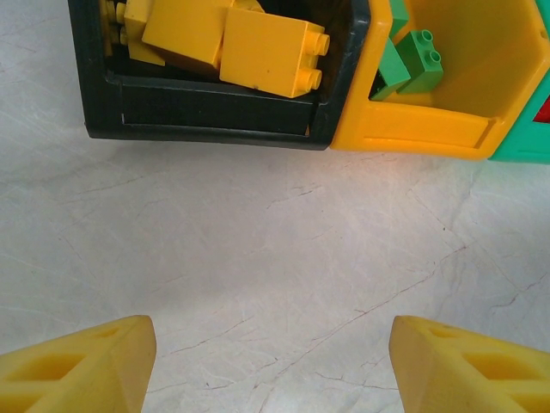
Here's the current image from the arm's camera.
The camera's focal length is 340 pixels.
### Is the green bin at [523, 141] less than 11 cm from the gripper's fingertips?
No

